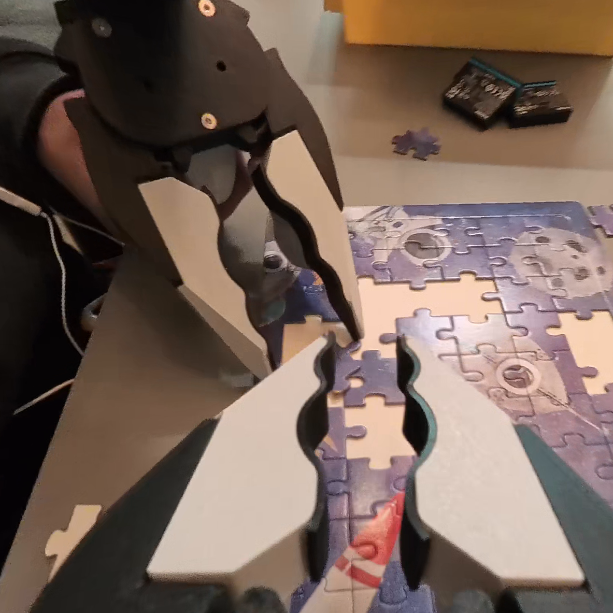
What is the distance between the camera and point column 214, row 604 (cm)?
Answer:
5.6
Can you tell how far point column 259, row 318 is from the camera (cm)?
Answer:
24.2
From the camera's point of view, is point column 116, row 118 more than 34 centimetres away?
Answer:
no
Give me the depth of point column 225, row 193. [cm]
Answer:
23.0
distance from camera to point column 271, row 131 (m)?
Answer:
0.207
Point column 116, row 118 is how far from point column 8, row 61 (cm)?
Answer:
14.7
